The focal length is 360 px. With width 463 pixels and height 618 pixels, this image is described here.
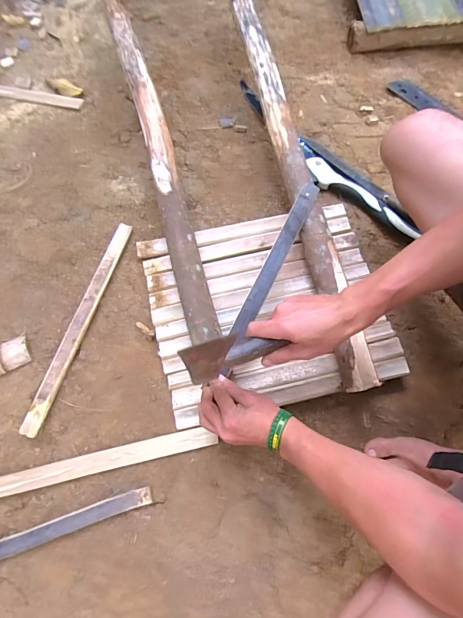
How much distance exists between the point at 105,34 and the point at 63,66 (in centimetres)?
13.4

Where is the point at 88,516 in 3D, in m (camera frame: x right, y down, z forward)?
(-0.212, 0.308, 0.548)

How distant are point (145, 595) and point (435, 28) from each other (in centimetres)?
132.8

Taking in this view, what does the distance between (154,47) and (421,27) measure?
2.202ft

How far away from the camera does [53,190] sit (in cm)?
76.8

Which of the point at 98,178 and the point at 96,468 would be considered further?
the point at 98,178

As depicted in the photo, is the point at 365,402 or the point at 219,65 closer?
the point at 365,402

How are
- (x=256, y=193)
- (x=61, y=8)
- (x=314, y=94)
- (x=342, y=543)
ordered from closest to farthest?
(x=342, y=543)
(x=256, y=193)
(x=314, y=94)
(x=61, y=8)

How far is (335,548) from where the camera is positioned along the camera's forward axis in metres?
0.53

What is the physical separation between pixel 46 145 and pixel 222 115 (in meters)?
0.40

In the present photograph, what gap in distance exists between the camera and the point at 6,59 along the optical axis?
90.4 cm

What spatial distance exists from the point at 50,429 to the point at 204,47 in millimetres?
935

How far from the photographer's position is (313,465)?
1.386 ft

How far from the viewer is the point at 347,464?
39.6 centimetres

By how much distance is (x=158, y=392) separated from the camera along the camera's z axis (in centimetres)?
62.1

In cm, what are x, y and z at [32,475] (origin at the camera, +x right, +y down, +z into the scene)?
(-31.2, 26.0, 57.8)

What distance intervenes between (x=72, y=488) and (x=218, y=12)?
3.846 ft

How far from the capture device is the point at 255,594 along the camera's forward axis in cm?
52.3

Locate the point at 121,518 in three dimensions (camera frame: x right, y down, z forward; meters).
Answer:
(-0.167, 0.318, 0.558)

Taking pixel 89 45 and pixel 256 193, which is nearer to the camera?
pixel 256 193

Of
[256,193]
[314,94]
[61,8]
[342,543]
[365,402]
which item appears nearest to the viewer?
[342,543]

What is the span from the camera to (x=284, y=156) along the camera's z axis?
66.0cm

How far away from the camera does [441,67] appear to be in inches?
36.17
